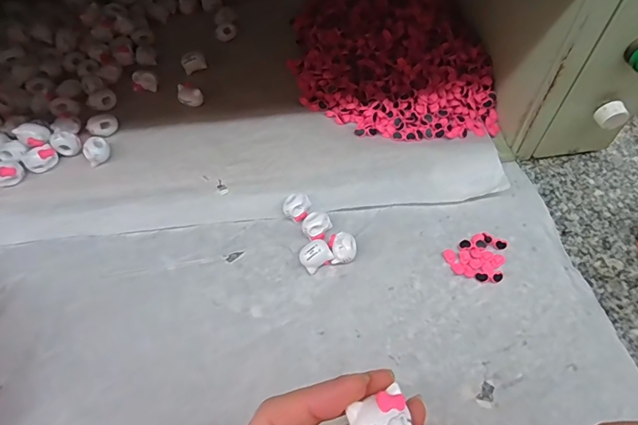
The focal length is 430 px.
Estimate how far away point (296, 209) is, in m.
0.385
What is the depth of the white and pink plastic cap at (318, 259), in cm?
36.6
